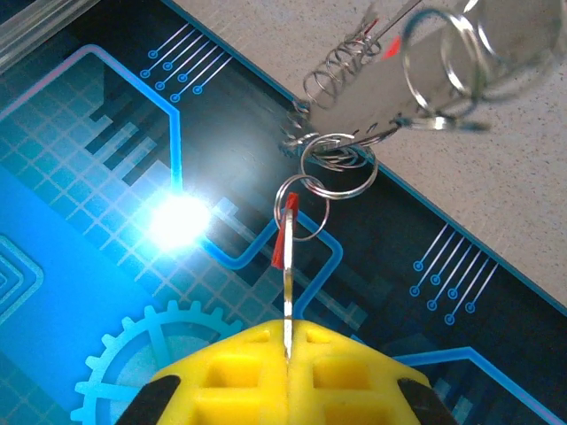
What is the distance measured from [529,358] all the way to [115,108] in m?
0.825

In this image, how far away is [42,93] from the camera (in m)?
0.592

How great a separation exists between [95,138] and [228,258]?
0.308 metres

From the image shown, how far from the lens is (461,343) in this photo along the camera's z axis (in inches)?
22.24

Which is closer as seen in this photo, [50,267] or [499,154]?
[499,154]

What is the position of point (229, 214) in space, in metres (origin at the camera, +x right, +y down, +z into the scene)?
(-0.091, 0.004, 0.577)

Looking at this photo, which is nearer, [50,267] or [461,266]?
[50,267]

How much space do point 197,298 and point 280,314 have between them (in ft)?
0.437

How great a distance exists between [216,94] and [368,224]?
359mm

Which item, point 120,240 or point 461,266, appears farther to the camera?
point 461,266

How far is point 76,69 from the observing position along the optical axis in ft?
1.998

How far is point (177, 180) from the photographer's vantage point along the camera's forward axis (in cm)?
58.2

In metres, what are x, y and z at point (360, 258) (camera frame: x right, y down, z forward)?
(0.129, 0.079, 0.582)

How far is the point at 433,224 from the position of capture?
1.999ft

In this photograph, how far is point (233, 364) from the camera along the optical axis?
0.236 ft

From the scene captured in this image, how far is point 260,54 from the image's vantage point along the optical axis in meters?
0.565

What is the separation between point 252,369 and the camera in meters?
0.072

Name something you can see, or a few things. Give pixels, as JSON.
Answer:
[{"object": "wire coil", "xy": [341, 66]}, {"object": "gripped key", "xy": [282, 240]}]
